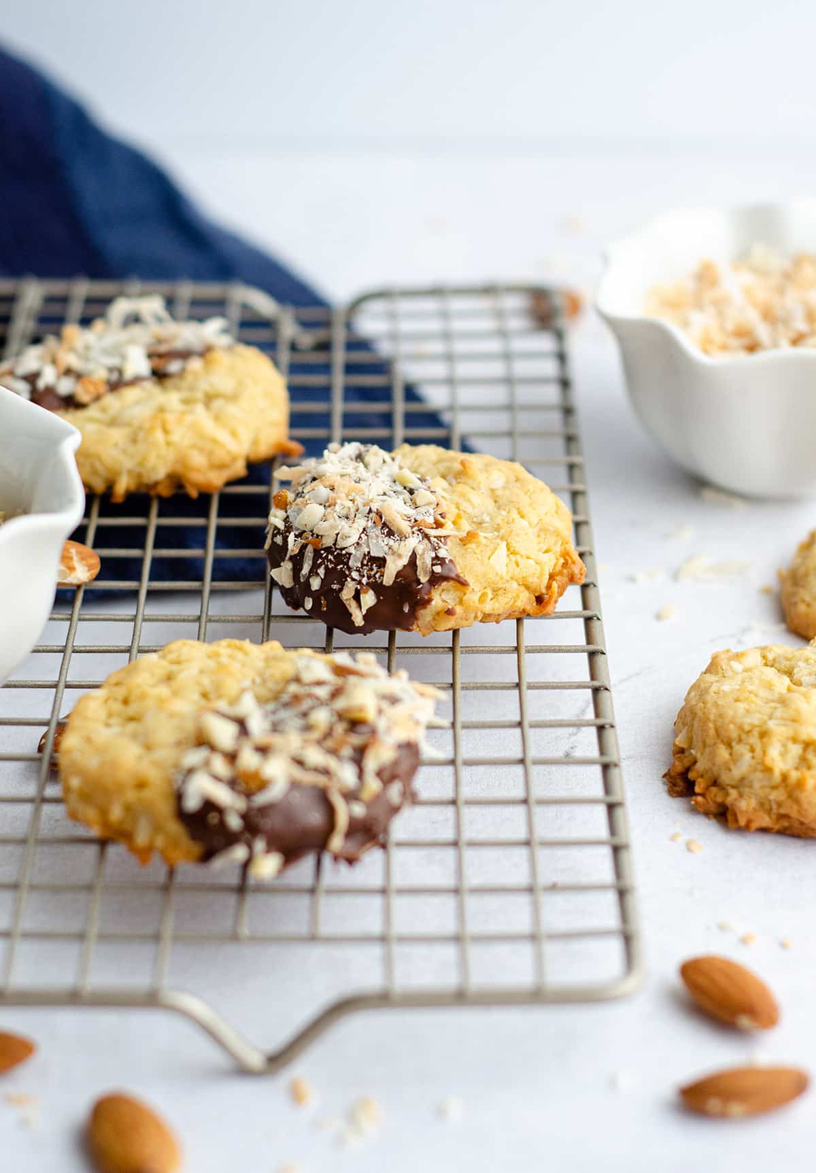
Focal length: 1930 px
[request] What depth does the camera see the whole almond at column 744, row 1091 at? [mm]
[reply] 340 mm.
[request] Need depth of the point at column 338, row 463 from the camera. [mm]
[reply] 430 mm.
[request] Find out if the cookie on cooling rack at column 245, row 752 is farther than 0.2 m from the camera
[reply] Yep.
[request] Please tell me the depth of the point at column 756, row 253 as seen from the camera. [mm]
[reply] 514 mm.
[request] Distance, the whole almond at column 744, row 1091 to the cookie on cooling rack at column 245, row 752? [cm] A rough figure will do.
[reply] 11 cm.
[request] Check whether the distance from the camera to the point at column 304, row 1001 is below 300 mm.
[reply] Nope.
